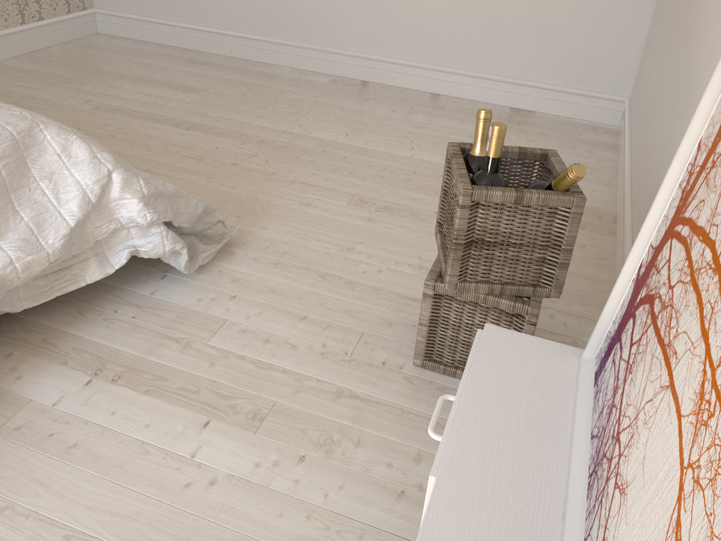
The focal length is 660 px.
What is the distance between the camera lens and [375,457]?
148cm

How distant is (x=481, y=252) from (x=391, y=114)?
1.96 m

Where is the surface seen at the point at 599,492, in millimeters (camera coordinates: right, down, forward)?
(269, 247, 768)

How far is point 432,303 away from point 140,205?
0.81 m

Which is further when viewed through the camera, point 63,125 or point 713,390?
point 63,125

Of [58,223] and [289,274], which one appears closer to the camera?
[58,223]

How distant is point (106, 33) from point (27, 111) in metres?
2.89

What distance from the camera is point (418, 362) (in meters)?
1.72

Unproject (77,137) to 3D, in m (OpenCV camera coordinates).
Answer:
(-0.74, -0.35, 1.70)

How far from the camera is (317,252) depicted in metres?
2.16

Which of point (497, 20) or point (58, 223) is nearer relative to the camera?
point (58, 223)

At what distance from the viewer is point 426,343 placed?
5.53 feet

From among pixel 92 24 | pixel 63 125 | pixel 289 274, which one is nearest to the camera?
pixel 63 125

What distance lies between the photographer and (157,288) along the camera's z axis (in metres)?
1.93

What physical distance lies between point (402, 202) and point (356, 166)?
352mm

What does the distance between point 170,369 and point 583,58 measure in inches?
105

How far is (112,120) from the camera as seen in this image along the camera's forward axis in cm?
298

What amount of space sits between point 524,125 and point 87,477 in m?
2.66

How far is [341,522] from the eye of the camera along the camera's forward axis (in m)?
1.34

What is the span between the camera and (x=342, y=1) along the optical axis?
3584 mm

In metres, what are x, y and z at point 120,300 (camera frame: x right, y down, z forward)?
(-0.68, 0.08, 1.87)

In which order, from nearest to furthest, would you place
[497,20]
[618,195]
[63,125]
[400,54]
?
1. [63,125]
2. [618,195]
3. [497,20]
4. [400,54]

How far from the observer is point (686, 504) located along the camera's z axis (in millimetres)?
515
